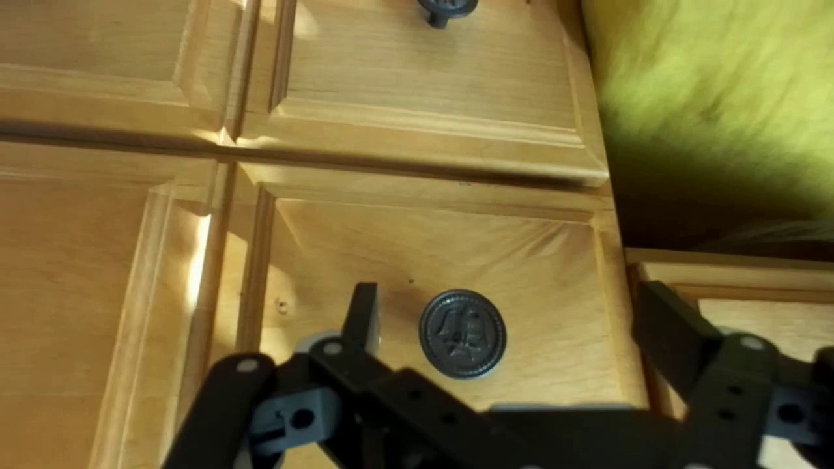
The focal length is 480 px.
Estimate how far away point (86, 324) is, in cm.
15.9
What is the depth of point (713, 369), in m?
0.097
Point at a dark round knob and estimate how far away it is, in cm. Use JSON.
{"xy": [462, 333], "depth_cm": 16.3}
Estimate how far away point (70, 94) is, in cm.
19.1
